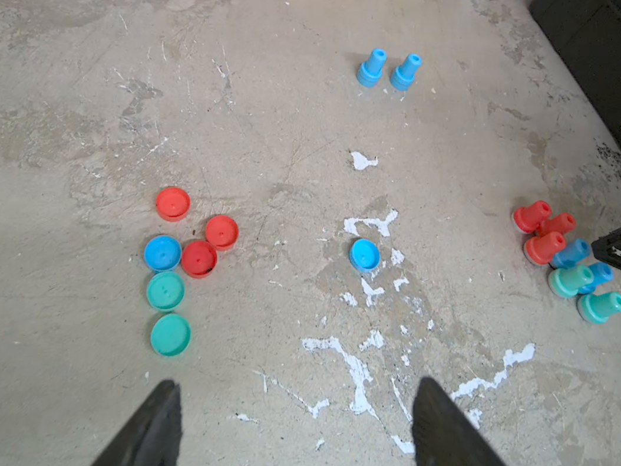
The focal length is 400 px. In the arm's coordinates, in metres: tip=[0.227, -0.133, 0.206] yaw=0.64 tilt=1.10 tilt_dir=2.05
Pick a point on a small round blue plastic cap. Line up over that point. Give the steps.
Small round blue plastic cap: pixel (162, 250)
Spot straight below the gripper: (209, 444)
Gap right in the image ≈ -0.050 m
Gap up in the image ≈ 0.113 m
Image right, in the arm's axes = (cos(yaw), sin(yaw)) = (cos(0.64), sin(0.64)) = (0.802, 0.597)
Image up, in the arm's axes = (-sin(yaw), cos(yaw)) = (-0.597, 0.802)
Move = gap right * image right + gap up * image up = -0.050 * (0.802, 0.597) + 0.113 * (-0.597, 0.802) = (-0.108, 0.061) m
New position = tip + move = (0.227, -0.133) + (-0.108, 0.061) = (0.119, -0.072) m
Distance to move = sqrt((-0.108)^2 + 0.061^2) = 0.124 m
Lined up to begin with (within 0.02 m)? 0.124 >= 0.02, so no
